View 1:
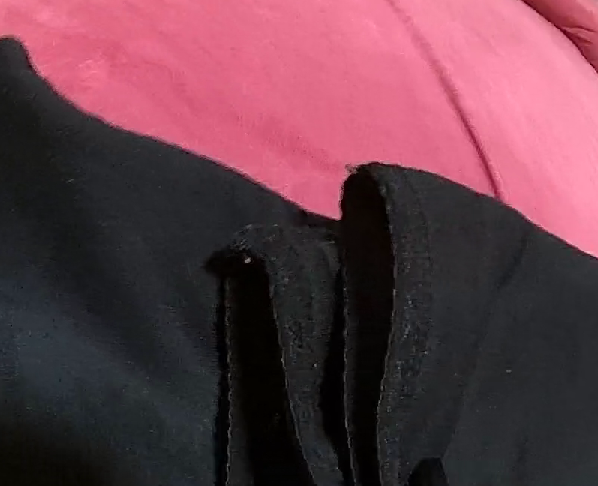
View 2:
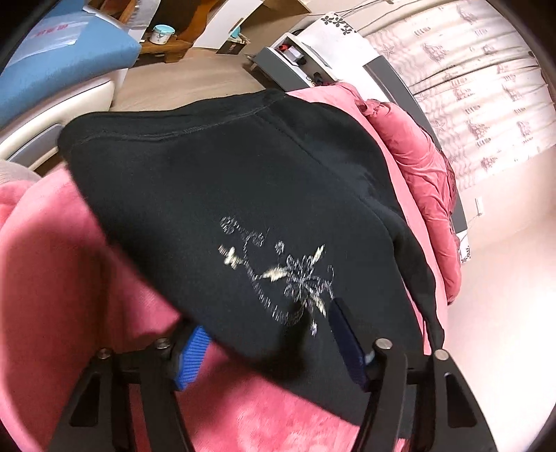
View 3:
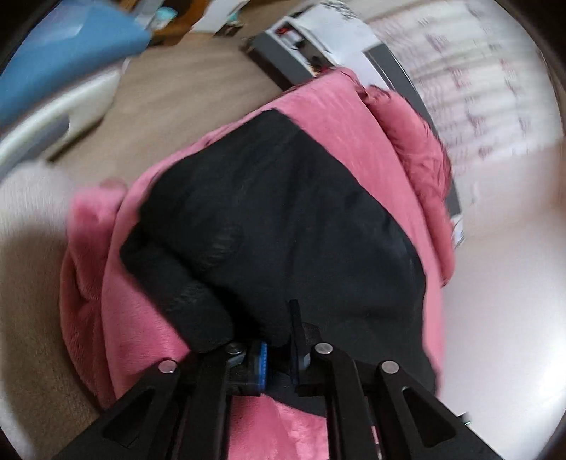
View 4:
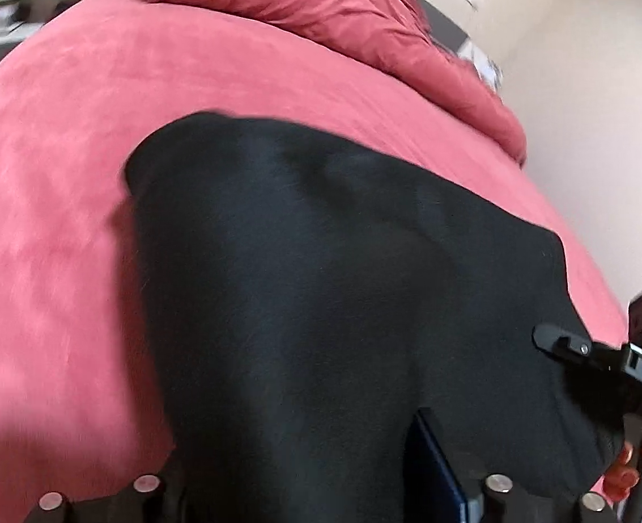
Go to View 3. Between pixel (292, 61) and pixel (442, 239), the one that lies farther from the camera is pixel (442, 239).
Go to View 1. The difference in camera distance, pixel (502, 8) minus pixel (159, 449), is sixty-four centimetres.
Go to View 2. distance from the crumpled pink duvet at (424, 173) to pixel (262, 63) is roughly one hundred thirty-two centimetres
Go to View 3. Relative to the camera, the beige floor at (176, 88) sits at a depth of sixty-eight centimetres.
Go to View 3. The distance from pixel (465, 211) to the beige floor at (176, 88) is two hundred eighty-one centimetres.
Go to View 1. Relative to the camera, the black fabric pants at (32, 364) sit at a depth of ten centimetres.
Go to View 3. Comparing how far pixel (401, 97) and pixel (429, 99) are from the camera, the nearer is pixel (401, 97).
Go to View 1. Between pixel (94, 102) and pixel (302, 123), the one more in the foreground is pixel (94, 102).
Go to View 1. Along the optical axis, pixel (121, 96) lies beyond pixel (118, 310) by eight centimetres.
